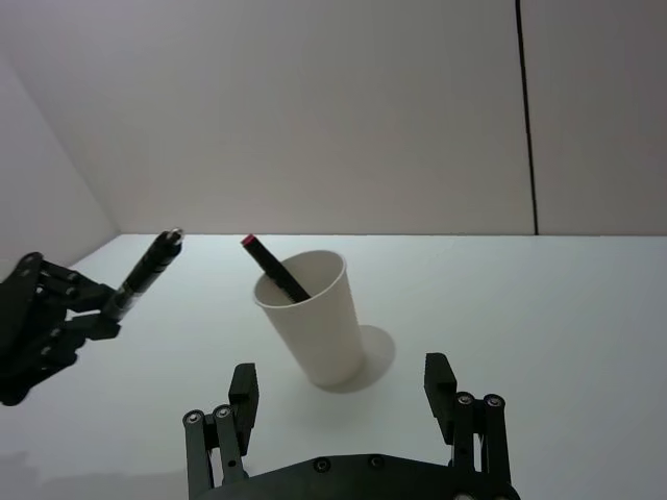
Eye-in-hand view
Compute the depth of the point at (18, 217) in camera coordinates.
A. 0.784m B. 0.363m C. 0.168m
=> A
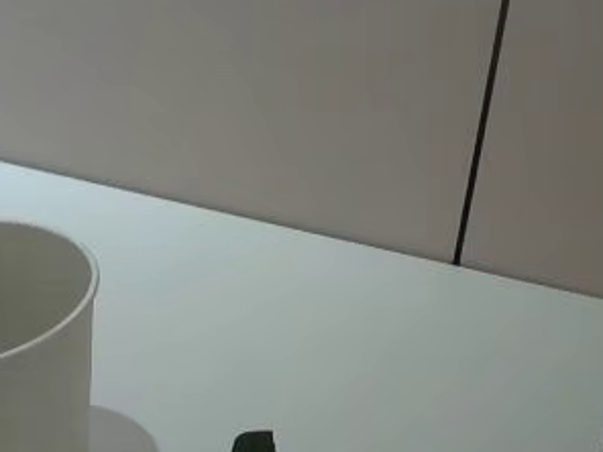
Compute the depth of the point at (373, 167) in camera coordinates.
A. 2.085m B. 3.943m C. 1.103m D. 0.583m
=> D
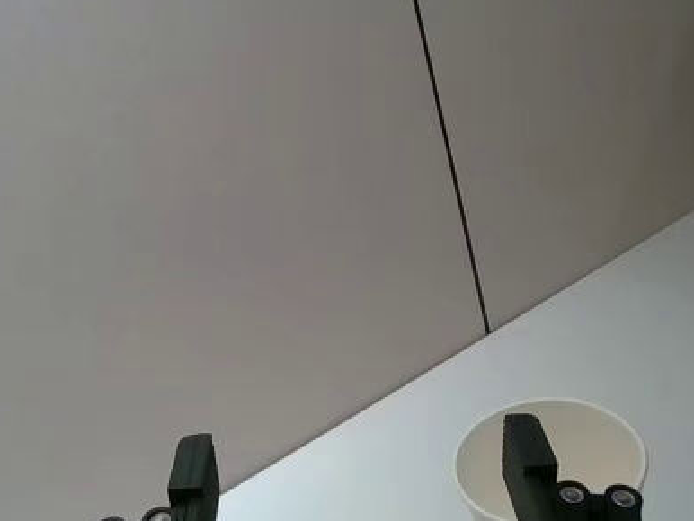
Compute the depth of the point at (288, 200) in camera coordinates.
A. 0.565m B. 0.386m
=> A
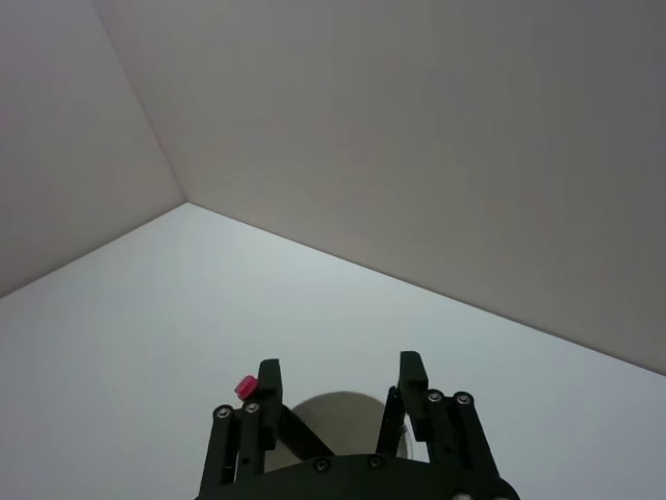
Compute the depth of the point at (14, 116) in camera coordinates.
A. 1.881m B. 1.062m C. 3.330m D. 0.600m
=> D
